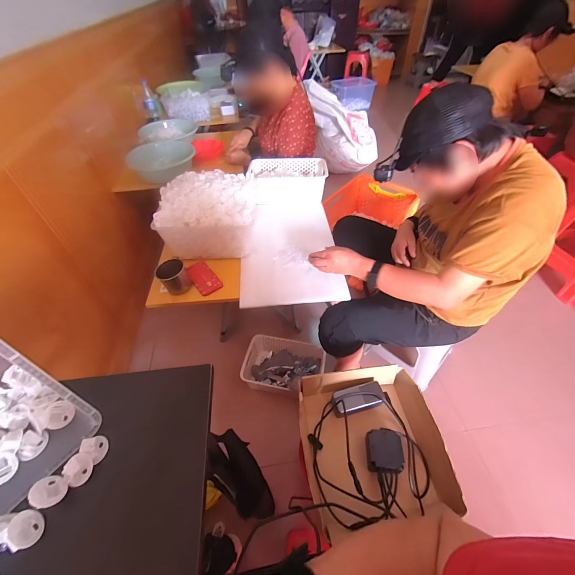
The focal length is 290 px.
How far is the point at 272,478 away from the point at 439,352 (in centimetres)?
75.7

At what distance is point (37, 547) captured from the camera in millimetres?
293

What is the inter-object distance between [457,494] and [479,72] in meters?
2.42

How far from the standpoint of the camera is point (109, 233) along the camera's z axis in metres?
1.19

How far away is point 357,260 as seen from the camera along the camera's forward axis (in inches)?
29.52

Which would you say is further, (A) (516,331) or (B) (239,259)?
(A) (516,331)

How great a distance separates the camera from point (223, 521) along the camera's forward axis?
0.82 meters

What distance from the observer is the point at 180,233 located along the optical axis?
0.83 meters

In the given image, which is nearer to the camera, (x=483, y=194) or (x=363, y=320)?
(x=483, y=194)

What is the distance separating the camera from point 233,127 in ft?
6.39

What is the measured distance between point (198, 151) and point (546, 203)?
1.43m

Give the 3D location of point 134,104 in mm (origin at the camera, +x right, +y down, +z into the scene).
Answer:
(-912, -1090, 1703)

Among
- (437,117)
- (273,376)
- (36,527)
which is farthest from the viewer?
(273,376)

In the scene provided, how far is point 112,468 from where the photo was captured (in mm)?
350

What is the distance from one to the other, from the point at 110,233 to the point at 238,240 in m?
0.67

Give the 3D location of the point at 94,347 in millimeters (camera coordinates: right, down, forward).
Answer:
(-674, 208, 999)

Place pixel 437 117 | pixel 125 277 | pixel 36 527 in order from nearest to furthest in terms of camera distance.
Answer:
pixel 36 527, pixel 437 117, pixel 125 277

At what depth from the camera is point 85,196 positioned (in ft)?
3.55

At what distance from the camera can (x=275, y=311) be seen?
4.073ft

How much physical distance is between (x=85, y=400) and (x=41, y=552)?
14.5 cm

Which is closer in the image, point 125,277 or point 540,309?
point 125,277

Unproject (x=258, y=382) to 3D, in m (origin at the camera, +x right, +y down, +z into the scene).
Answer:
(-0.110, 0.361, 1.092)

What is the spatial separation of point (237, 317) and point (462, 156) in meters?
0.94
